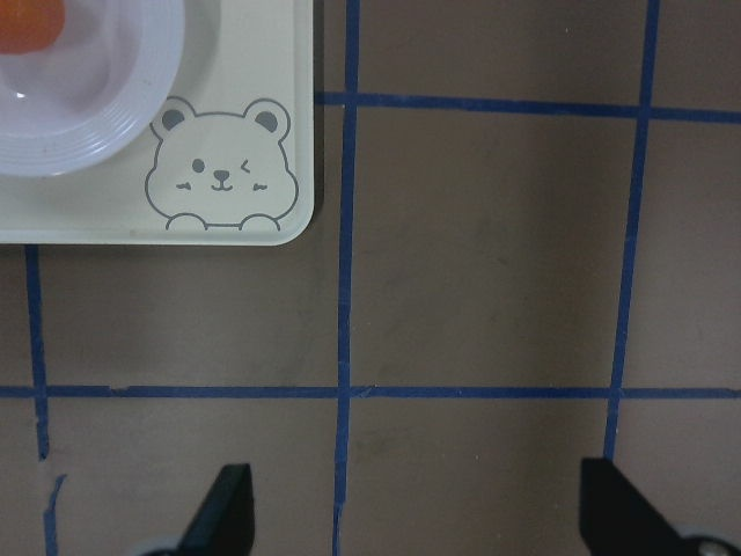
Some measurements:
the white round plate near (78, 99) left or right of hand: left
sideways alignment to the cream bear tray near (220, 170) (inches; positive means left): 5
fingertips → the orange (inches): 15
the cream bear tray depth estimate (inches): 16
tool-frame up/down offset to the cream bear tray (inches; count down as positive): -4
